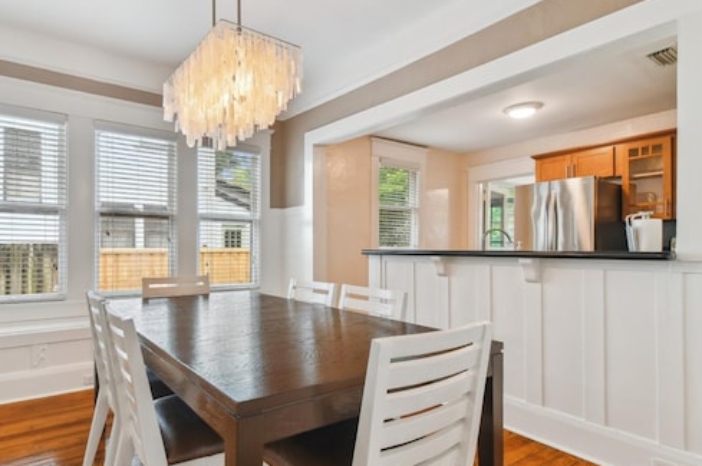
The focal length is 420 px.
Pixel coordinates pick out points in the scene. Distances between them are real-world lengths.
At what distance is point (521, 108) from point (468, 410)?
373 centimetres

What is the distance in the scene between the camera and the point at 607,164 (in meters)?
4.84

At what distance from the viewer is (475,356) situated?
1148 mm

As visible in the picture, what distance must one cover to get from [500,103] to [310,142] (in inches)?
73.9

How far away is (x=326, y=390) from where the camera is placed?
3.52ft

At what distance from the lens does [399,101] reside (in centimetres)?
315

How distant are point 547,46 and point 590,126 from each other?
311 centimetres

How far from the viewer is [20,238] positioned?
9.94 ft

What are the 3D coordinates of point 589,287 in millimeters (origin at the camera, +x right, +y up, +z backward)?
(1243, -291, -2372)

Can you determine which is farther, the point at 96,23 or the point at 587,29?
the point at 96,23

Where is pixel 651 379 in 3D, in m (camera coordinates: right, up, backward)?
(1.40, -0.69, -2.14)

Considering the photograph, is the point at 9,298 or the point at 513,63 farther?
the point at 9,298

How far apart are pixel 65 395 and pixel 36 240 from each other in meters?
1.21

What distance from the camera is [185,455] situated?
1.32 metres

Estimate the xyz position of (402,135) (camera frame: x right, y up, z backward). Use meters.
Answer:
(0.60, 1.17, -5.23)

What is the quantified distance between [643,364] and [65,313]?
381 cm

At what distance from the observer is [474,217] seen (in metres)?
6.29

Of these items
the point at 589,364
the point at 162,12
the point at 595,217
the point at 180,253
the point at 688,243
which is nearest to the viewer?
the point at 688,243

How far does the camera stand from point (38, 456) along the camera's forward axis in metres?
2.07

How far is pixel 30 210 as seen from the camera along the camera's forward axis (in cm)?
307

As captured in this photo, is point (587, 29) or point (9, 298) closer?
point (587, 29)

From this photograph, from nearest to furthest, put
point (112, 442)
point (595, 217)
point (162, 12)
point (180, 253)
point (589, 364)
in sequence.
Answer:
point (112, 442) < point (589, 364) < point (162, 12) < point (180, 253) < point (595, 217)

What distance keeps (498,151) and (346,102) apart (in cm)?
311
